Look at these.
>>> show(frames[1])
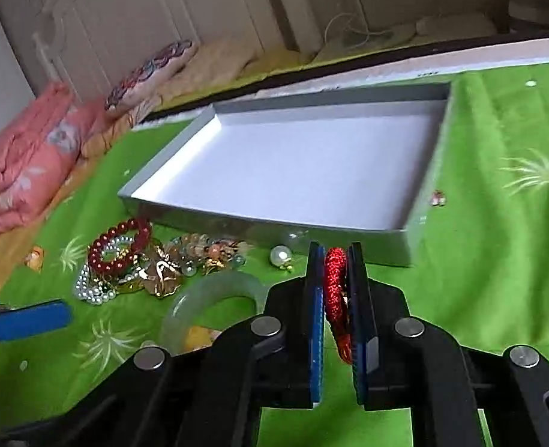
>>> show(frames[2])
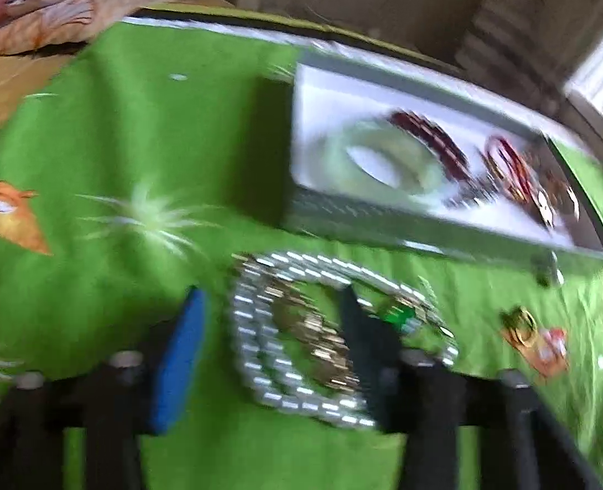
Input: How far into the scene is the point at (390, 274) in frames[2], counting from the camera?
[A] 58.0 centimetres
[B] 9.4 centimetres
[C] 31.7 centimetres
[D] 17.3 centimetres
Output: [D] 17.3 centimetres
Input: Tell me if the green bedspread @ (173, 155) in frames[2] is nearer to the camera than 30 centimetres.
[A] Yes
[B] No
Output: [A] Yes
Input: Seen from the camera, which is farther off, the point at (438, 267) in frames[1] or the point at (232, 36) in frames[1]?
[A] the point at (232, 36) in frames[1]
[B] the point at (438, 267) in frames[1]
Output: [A] the point at (232, 36) in frames[1]
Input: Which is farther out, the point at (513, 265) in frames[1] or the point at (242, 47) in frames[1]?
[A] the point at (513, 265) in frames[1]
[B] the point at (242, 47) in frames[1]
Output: [B] the point at (242, 47) in frames[1]
